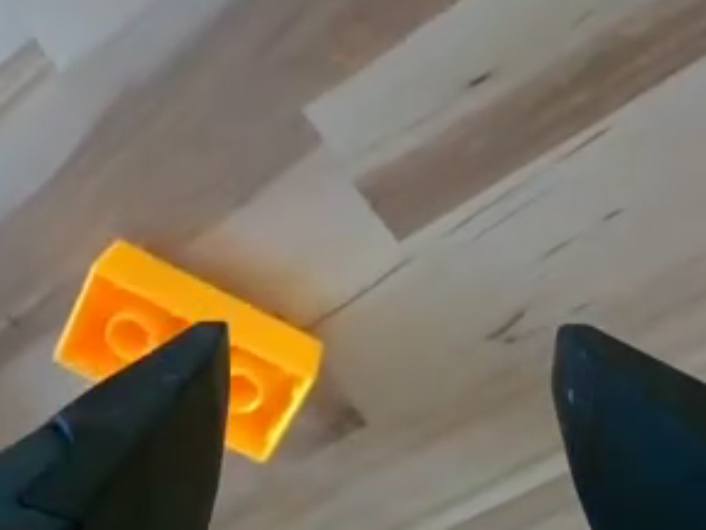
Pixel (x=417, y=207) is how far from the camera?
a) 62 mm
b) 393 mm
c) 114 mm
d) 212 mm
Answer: d)
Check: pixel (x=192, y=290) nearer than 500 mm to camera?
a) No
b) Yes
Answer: b)
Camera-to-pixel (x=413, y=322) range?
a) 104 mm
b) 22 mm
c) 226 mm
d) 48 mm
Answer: c)
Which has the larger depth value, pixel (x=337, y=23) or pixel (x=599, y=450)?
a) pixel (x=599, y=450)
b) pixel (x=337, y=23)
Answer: b)
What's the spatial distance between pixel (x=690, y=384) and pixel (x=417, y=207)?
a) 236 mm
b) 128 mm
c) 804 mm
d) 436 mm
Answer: b)
